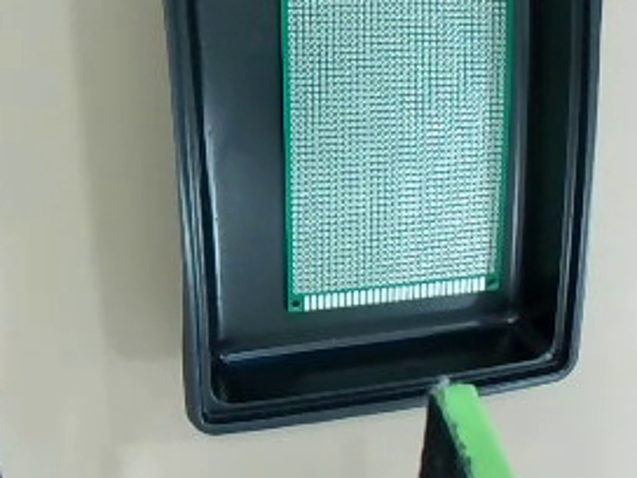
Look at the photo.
Say whether the spot at (x=190, y=436) is located less than 160 mm from the camera that shot this.
(1) No
(2) Yes
=> 1
how far away is the board near (x=396, y=134) from the camera in this shot
(1) 1249 mm
(2) 285 mm
(3) 597 mm
=> 2
Which is at less depth: the spot at (x=490, y=94) or the spot at (x=619, y=305)?
(1) the spot at (x=619, y=305)
(2) the spot at (x=490, y=94)
=> 2
Given the spot at (x=282, y=221) and the spot at (x=635, y=415), return the one closer to the camera.
(1) the spot at (x=282, y=221)
(2) the spot at (x=635, y=415)
=> 1
I want to know how far the spot at (x=57, y=50) is from the board near (x=396, y=134).
(1) 116 mm
(2) 208 mm
(3) 65 mm
=> 1
Need depth of the spot at (x=322, y=151) from the camera.
(1) 281 mm
(2) 573 mm
=> 1
